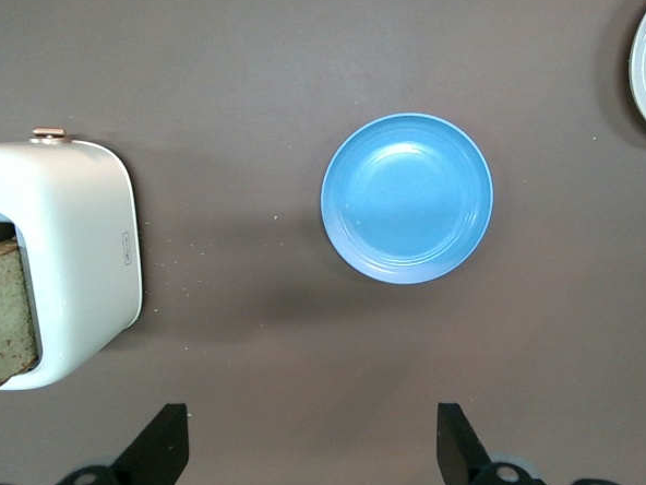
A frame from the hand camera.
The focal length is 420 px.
the blue plate at (406, 201) target offset from fingertips (cm): right: 9, up: 9 and forward: 35
